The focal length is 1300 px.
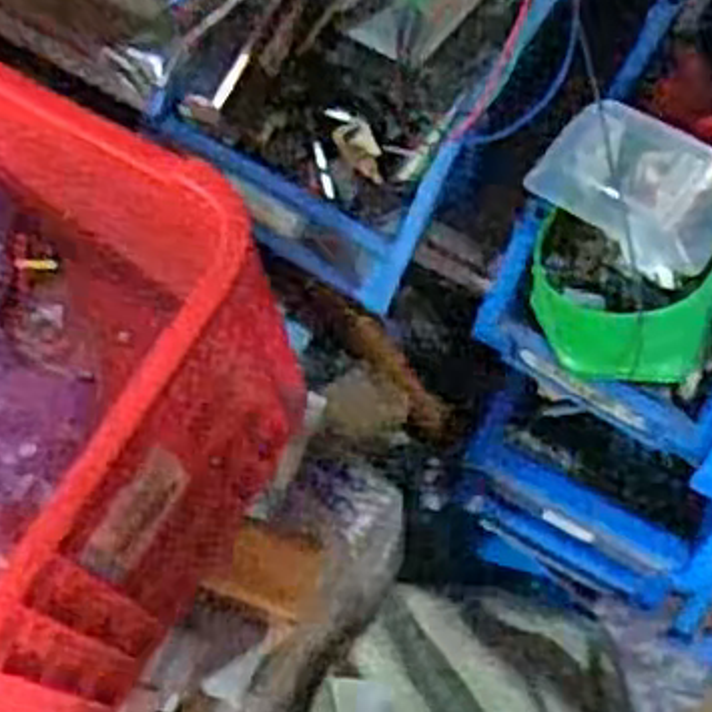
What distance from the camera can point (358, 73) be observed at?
2.672 ft

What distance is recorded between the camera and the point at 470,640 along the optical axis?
1.07 meters

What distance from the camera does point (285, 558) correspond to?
1042 mm

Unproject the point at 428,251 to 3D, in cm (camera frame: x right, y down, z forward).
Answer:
(4.8, -7.0, 86.7)

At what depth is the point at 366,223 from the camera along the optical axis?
80.5 cm

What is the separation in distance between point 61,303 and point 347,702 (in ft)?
1.33

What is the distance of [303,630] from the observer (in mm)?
1059

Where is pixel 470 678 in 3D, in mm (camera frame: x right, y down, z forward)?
(93, 263, 1051)

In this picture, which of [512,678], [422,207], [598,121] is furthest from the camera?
[512,678]

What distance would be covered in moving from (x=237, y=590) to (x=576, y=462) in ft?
0.95

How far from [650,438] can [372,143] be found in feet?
0.83

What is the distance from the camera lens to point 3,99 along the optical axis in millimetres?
996

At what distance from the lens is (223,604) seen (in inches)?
39.82

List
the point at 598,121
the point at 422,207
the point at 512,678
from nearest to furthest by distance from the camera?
1. the point at 598,121
2. the point at 422,207
3. the point at 512,678

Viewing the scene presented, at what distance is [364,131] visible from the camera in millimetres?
819

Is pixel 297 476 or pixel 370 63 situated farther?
pixel 297 476

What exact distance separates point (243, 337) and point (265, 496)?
20.9 cm

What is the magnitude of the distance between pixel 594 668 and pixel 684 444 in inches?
14.09

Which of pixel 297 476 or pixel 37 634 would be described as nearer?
pixel 37 634

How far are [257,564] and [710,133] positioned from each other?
1.640ft

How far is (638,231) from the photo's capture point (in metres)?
0.68

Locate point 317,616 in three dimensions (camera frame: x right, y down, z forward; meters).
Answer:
(-0.031, 0.214, 1.064)

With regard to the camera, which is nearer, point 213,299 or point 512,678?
point 213,299
